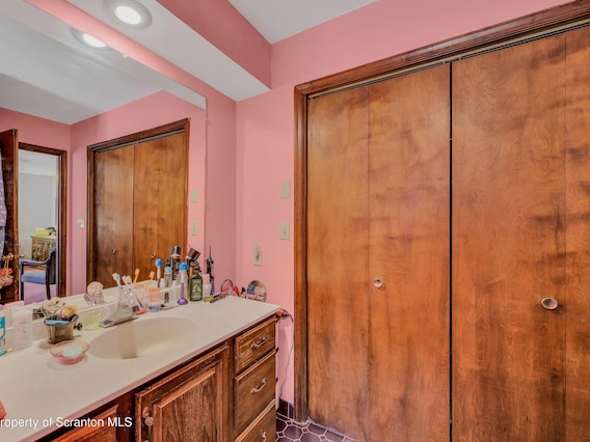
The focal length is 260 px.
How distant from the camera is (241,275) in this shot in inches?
75.8

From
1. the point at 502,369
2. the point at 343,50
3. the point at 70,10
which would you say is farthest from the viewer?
the point at 343,50

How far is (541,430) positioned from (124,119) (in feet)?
7.78

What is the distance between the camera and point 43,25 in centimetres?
97

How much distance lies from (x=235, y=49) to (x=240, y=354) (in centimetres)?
160

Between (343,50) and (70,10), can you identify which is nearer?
(70,10)

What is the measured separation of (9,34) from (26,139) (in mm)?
364

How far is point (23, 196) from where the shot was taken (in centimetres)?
95

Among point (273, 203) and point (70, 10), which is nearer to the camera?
point (70, 10)

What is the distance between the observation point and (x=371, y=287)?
1492 millimetres

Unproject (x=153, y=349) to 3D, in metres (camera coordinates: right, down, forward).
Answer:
(-0.65, 0.59, 1.19)

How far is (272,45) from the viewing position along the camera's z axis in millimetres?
1791

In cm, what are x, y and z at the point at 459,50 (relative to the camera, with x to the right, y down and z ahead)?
(77, -80, 128)

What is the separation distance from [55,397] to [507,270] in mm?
1677

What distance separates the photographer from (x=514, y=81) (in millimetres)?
1197

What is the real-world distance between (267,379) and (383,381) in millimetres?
637

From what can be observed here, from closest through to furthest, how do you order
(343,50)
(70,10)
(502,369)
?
(70,10), (502,369), (343,50)

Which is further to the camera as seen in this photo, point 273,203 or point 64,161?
point 273,203

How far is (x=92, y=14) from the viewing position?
1.07 m

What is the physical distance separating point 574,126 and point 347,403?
1722mm

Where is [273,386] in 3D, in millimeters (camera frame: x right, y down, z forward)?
(-117, 883, 1403)

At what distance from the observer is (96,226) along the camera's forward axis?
1.24m

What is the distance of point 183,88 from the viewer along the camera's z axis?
1.50 meters
